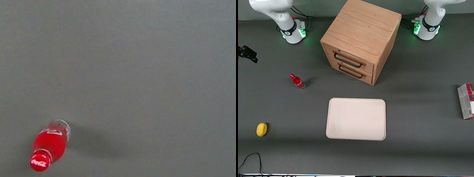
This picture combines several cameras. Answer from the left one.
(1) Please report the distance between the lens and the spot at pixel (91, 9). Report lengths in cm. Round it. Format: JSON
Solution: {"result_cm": 59}
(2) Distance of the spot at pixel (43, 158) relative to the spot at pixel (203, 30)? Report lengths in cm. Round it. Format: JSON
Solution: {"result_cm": 39}
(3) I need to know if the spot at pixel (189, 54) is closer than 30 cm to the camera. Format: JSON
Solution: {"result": false}
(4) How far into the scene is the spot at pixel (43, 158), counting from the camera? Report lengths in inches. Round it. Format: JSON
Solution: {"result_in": 17}
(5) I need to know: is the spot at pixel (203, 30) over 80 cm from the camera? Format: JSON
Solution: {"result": false}
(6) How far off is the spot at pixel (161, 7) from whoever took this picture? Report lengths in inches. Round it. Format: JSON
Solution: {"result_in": 24}
